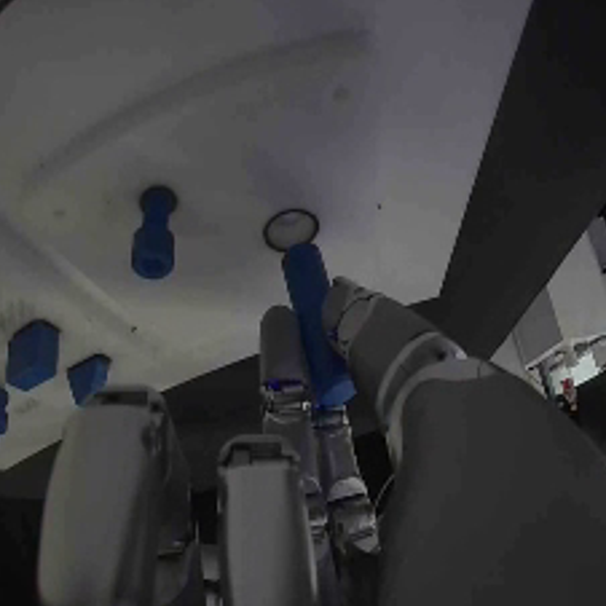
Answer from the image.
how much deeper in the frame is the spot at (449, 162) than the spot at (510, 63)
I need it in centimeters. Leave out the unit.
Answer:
3.7
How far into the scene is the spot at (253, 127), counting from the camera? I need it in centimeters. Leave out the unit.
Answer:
11.2
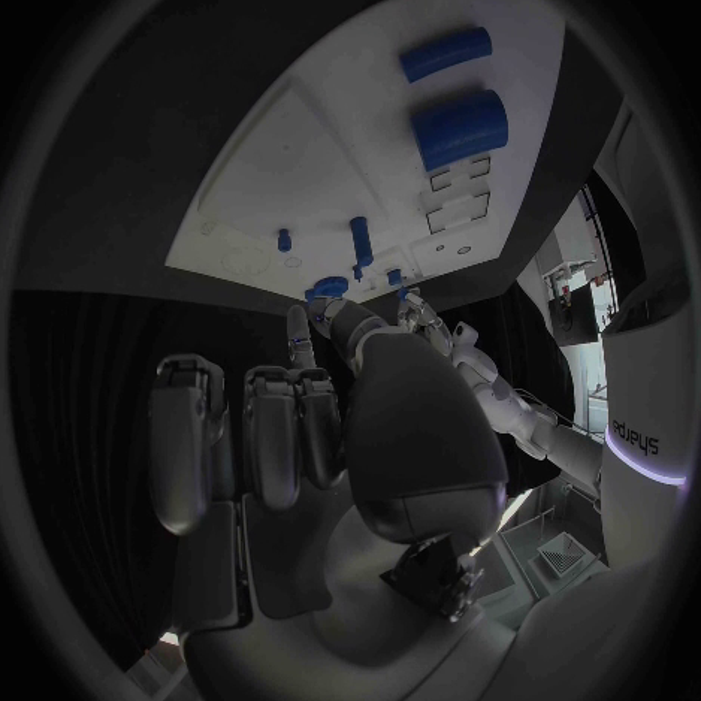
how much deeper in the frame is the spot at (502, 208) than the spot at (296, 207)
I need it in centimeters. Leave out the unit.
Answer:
4.2
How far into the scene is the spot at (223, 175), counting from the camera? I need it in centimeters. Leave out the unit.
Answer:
9.8
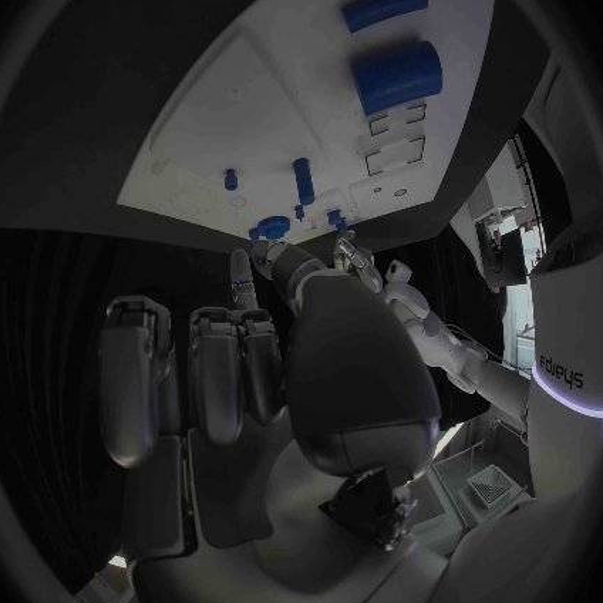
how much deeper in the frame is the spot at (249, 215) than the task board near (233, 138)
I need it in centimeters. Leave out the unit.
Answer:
15.6
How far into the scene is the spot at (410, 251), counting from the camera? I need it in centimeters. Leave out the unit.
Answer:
133.8
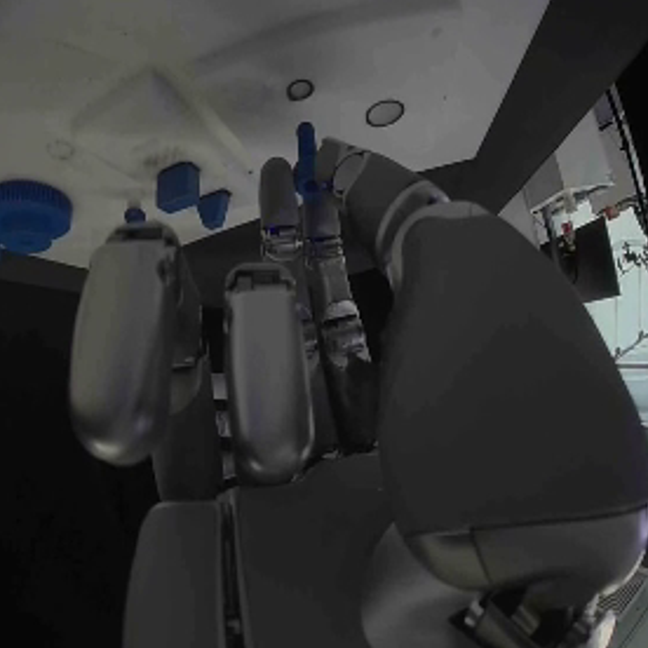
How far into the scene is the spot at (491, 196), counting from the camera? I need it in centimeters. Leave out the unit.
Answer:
36.0
